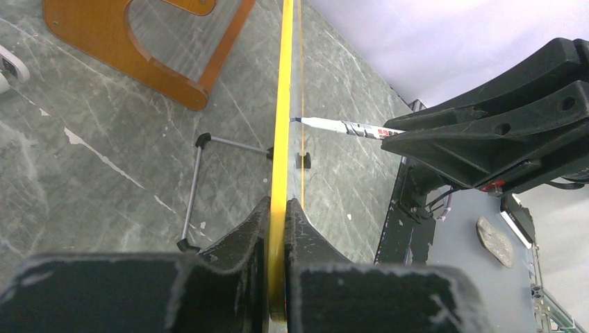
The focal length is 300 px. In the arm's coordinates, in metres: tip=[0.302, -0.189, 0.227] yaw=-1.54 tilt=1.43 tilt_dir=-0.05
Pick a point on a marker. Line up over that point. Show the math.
Marker: at (346, 127)
Going straight down, the gripper lands at: (173, 272)
Error right in the image ~ 0.067 m
Error up in the image ~ 0.086 m
Image right, in the arm's axes = (cos(yaw), sin(yaw)) = (cos(-1.54), sin(-1.54)) = (0.031, -1.000)
Image up, in the arm's axes = (-sin(yaw), cos(yaw)) = (1.000, 0.031)
Move = error right * image right + error up * image up = 0.067 * (0.031, -1.000) + 0.086 * (1.000, 0.031) = (0.088, -0.064) m
Goal = tip + move = (0.302, -0.189) + (0.088, -0.064) = (0.390, -0.253) m
Distance to move = sqrt(0.088**2 + (-0.064)**2) = 0.109 m
Lined up before the move (within 0.02 m)? 0.109 >= 0.02, so no
